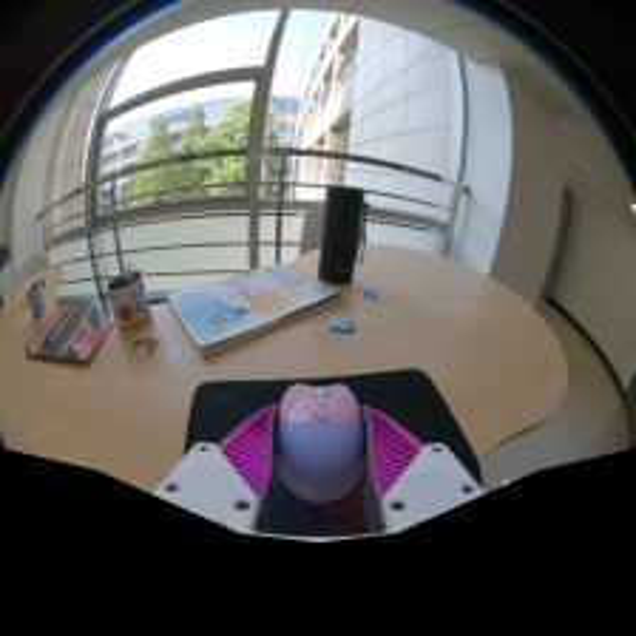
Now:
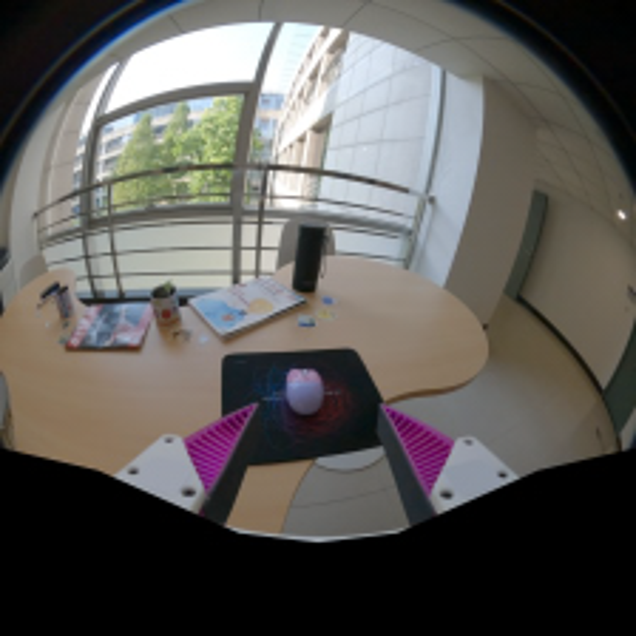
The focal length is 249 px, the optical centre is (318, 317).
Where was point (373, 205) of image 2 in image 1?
[402, 194]
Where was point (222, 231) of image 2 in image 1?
[237, 224]
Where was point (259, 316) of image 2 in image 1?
[267, 317]
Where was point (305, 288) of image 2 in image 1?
[337, 278]
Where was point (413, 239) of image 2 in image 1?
[449, 233]
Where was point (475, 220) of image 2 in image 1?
[514, 210]
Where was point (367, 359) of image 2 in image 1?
[443, 387]
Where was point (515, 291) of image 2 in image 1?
[546, 292]
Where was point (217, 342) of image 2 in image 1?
[195, 358]
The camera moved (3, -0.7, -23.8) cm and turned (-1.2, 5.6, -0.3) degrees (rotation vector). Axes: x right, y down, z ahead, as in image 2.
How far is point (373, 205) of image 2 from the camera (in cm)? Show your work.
Match in image 1: (402, 194)
Lens distortion: too large to triangulate
Depth ≈ 188.4 cm
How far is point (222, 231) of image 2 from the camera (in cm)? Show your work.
Match in image 1: (237, 224)
Lens distortion: too large to triangulate
Depth ≈ 172.7 cm
